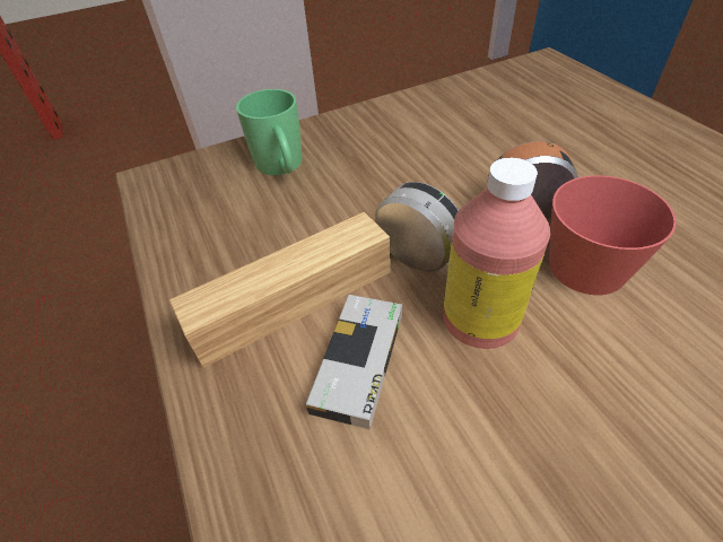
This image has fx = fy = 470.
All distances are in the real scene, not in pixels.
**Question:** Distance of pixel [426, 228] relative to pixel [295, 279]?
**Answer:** around 124 millimetres

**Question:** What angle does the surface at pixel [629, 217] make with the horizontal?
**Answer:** around 80°

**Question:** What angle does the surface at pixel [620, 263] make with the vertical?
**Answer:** around 10°

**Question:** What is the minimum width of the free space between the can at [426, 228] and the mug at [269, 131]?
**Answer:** around 137 millimetres

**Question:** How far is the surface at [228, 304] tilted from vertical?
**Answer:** around 90°

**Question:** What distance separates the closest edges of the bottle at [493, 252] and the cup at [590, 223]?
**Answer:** around 42 millimetres

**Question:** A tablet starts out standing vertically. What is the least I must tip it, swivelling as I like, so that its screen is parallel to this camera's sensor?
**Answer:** around 47°

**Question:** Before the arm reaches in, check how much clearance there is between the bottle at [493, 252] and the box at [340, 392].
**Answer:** around 37 millimetres

